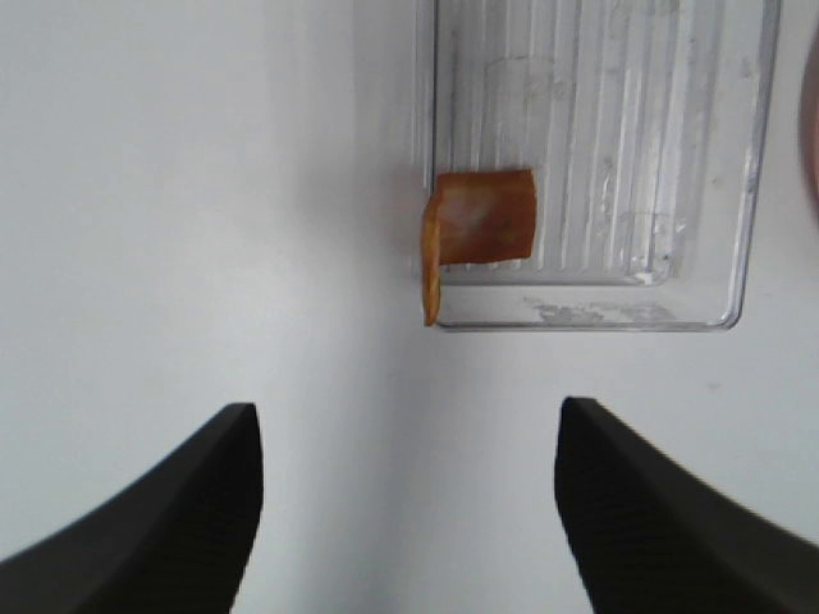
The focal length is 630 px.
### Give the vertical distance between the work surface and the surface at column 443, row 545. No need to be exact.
The surface at column 443, row 545 is 0 mm above the work surface.

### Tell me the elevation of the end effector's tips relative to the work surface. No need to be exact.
The tool tip's height over the work surface is 180 mm.

